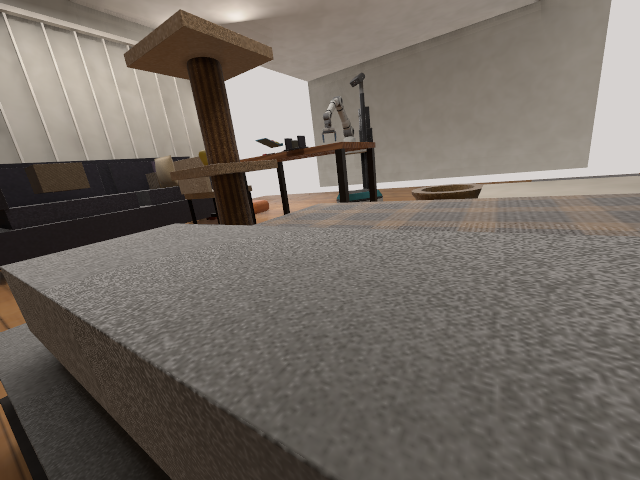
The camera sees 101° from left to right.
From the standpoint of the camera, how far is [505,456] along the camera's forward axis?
95 millimetres

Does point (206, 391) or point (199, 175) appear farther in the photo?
point (199, 175)

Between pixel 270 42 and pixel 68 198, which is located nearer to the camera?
pixel 68 198

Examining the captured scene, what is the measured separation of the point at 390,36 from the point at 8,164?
637.8 cm

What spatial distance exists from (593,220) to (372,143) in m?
2.015

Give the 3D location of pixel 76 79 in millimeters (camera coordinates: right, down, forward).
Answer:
(-3152, -2078, 3431)

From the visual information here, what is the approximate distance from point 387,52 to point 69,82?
6.062 metres

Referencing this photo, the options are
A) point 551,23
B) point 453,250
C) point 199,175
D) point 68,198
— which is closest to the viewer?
point 453,250

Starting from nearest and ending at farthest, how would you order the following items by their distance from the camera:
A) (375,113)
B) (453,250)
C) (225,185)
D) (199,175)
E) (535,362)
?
(535,362)
(453,250)
(199,175)
(225,185)
(375,113)

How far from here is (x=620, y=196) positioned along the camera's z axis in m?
0.972

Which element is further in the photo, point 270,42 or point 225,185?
point 270,42

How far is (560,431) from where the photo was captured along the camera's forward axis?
10.1 centimetres

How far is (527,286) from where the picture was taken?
0.203 m

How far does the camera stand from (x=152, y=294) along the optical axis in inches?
10.92

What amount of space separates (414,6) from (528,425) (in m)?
6.074

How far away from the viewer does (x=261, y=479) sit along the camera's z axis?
0.128 metres

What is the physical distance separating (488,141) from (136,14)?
6.643 metres

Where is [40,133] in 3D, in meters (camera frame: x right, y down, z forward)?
(-3.361, -1.281, 3.187)

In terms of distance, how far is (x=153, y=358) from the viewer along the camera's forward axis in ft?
0.569

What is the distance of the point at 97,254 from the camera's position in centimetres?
49.3

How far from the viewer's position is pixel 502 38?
5.157 m

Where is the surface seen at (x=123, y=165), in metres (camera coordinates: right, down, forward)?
(-2.689, -1.019, 3.626)

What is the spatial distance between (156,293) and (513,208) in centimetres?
115.9
